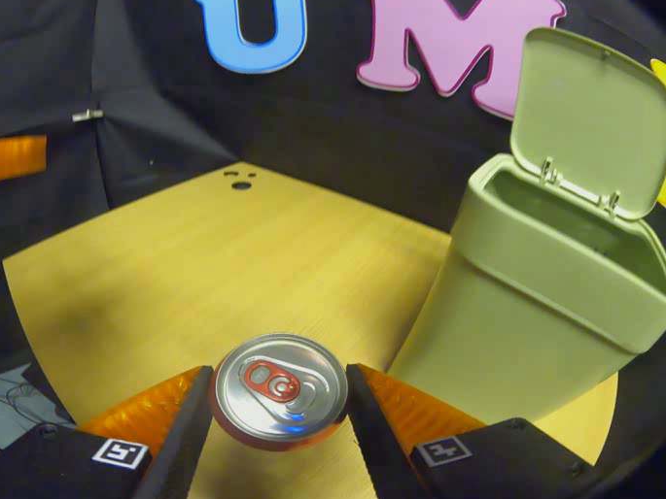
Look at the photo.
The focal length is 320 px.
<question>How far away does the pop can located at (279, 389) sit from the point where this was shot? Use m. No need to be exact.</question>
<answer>0.11 metres</answer>
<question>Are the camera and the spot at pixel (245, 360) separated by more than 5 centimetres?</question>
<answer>yes</answer>
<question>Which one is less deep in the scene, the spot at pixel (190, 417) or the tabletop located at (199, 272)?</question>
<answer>the spot at pixel (190, 417)</answer>
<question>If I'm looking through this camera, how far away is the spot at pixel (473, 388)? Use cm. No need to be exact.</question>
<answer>23 centimetres</answer>
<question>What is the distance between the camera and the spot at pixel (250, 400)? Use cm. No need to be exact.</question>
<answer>11 centimetres</answer>
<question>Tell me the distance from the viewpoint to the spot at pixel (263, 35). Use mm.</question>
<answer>473 millimetres</answer>
